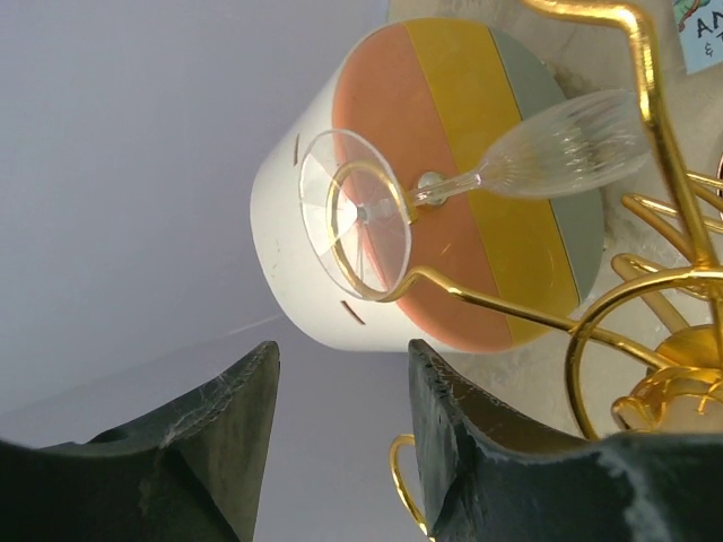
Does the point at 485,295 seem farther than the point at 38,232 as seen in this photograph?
No

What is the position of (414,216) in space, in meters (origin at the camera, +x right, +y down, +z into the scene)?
(0.026, -0.033, 0.248)

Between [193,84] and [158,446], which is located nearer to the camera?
[158,446]

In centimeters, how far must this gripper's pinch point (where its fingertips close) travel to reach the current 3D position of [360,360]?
54.2

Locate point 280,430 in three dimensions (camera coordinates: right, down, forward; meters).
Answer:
(-0.112, 0.202, 0.567)

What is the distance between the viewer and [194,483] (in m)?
0.07

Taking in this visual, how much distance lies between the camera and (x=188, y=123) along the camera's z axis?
1.560ft

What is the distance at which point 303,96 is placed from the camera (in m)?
0.54

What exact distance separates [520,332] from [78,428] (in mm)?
533

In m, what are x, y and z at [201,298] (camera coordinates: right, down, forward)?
(-0.234, 0.034, 0.620)

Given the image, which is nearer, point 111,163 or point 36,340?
point 111,163

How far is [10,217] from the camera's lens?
0.43 meters

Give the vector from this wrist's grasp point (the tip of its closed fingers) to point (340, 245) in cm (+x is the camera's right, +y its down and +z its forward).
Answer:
(-0.2, -3.6, 1.7)

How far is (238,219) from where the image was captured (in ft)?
1.92

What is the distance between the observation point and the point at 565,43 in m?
0.37

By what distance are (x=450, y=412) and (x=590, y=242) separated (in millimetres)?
302

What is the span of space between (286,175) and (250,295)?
0.40m

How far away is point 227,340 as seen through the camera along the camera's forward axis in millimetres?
675

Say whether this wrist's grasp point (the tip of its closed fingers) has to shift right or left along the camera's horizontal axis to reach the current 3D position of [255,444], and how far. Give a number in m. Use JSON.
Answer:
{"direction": "left", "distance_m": 0.020}

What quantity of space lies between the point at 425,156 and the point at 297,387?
45.1 centimetres

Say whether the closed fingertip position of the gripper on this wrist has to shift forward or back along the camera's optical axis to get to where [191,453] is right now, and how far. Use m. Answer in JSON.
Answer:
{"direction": "back", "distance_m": 0.078}

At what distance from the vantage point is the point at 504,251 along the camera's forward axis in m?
0.28

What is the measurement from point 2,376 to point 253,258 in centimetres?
32.4

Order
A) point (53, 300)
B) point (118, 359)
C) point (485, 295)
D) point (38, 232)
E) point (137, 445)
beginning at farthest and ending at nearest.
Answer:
point (118, 359) > point (53, 300) > point (38, 232) > point (485, 295) > point (137, 445)

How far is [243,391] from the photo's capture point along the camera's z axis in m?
0.10

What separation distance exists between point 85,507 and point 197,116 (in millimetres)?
497

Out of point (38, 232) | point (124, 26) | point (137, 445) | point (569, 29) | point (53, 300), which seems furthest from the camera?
point (53, 300)
